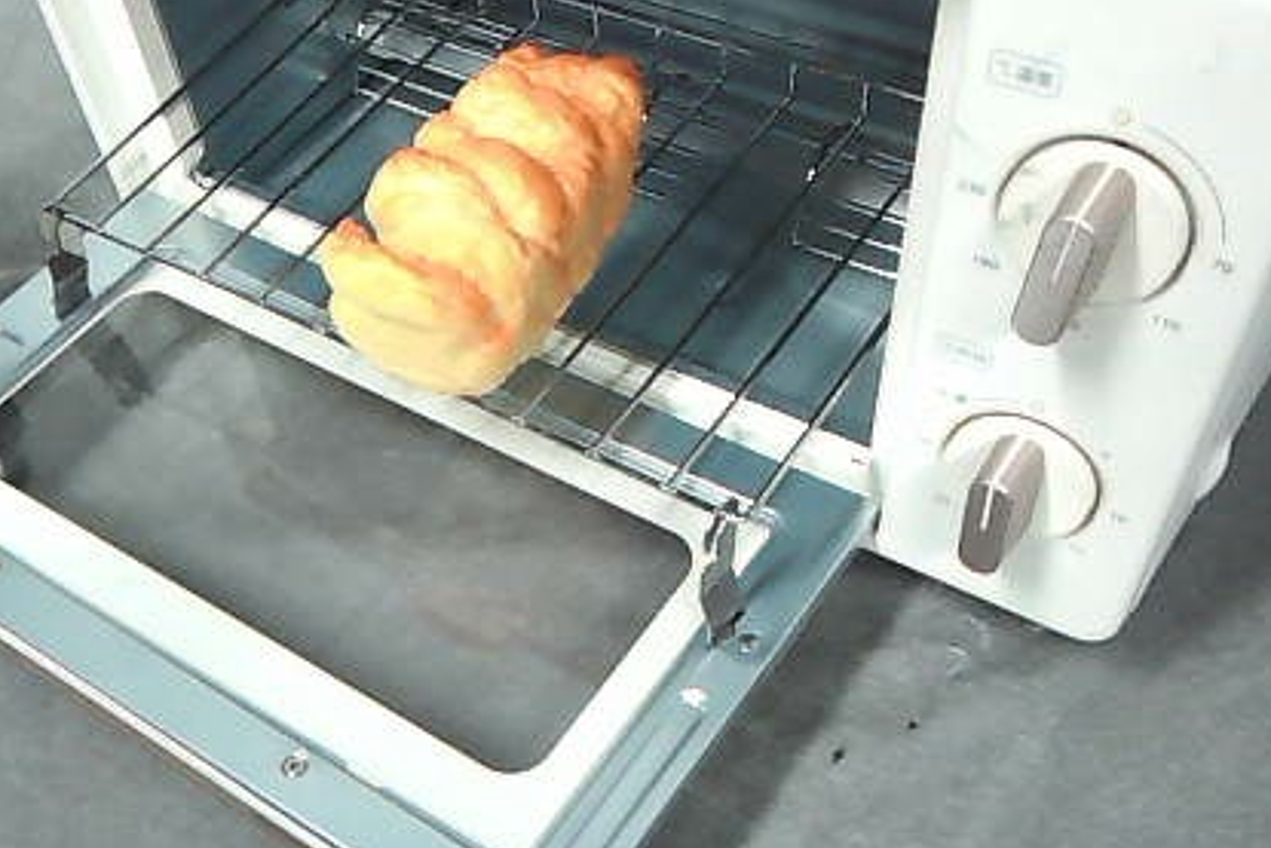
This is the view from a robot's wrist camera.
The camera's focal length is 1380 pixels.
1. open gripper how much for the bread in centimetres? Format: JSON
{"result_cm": 5.8}
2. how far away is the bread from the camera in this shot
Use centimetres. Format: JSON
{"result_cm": 34.9}
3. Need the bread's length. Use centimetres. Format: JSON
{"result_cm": 10.6}
